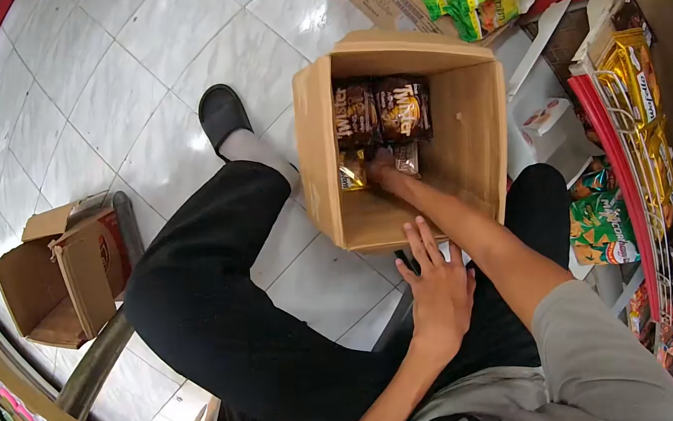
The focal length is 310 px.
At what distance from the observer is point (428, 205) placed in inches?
18.40

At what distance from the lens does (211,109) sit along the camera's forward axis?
29.05 inches

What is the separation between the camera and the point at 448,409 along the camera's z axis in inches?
13.87

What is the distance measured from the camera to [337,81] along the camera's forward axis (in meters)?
0.619

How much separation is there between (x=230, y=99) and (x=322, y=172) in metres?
0.464

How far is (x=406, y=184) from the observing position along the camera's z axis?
52.2 cm

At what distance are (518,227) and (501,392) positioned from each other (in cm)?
38.1

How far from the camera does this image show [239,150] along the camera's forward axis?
0.724 m

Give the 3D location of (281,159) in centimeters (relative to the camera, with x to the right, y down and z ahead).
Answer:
(-14.3, -13.2, 77.5)

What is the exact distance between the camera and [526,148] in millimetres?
682

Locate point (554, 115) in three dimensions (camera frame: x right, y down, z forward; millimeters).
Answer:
(538, -254, 600)

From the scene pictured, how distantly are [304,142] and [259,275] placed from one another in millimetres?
524

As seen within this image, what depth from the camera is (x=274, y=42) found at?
721 millimetres

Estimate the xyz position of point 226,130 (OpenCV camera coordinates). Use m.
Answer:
(-0.284, -0.210, 0.738)

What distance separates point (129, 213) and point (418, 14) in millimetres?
889

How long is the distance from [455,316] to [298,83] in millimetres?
401

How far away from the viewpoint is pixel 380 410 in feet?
1.063
